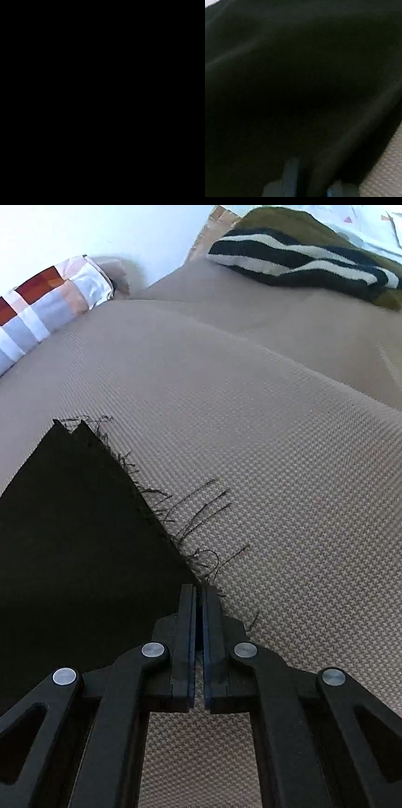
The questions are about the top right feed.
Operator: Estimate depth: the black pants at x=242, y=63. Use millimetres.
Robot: 134
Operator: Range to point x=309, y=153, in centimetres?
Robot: 12.7
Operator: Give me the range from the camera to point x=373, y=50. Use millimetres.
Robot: 162
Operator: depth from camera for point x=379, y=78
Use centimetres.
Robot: 15.2
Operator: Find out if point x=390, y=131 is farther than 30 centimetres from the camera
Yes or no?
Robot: No
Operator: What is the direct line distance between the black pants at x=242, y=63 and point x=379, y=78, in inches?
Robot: 3.7
